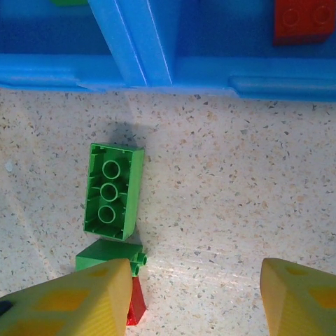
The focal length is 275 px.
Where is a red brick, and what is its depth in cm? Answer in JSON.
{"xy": [304, 19], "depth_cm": 14.9}
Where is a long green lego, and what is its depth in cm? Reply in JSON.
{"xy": [112, 190], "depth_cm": 19.6}
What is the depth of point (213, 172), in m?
0.194
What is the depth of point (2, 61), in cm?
15.2
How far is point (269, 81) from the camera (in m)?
0.129
